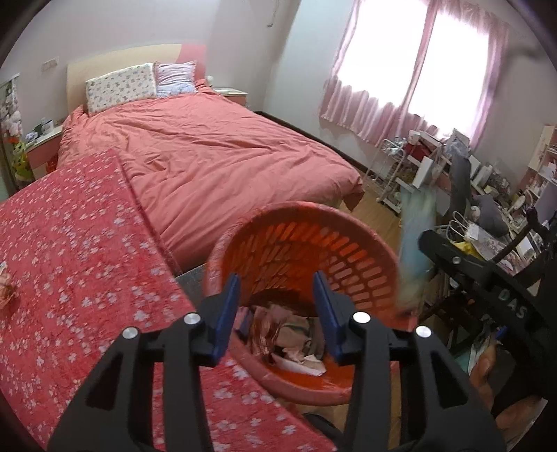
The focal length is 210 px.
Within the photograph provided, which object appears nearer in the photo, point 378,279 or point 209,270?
point 209,270

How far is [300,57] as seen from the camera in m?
2.054

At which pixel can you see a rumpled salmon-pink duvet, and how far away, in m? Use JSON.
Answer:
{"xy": [209, 152], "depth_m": 0.870}

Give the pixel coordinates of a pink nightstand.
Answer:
(41, 145)

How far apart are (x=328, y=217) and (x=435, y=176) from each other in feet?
5.196

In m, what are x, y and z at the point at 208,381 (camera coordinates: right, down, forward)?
(-0.053, 0.119, 0.129)

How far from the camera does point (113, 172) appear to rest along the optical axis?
0.268 m

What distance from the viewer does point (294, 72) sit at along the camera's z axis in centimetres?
221.5

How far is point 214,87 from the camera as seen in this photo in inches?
81.05

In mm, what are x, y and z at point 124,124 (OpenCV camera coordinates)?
(-969, -661, 984)

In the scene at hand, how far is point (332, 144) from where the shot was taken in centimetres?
236.6

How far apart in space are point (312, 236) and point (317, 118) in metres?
2.437

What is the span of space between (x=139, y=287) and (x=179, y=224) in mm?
408

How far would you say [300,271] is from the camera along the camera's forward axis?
40.3cm

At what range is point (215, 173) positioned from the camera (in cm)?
74.7

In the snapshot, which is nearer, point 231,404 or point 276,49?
point 231,404

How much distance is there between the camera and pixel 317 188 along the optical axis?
86.7cm

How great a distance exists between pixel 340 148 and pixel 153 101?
6.656ft

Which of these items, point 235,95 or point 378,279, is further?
point 235,95
